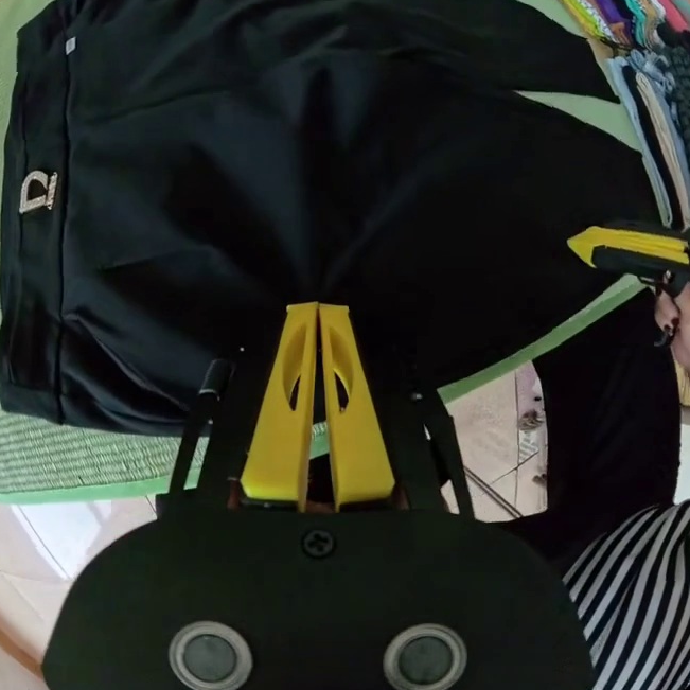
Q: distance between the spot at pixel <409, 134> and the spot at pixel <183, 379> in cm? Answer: 23.0cm
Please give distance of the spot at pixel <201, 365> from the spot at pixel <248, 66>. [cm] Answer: 21.3cm
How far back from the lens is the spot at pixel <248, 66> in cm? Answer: 14.7cm
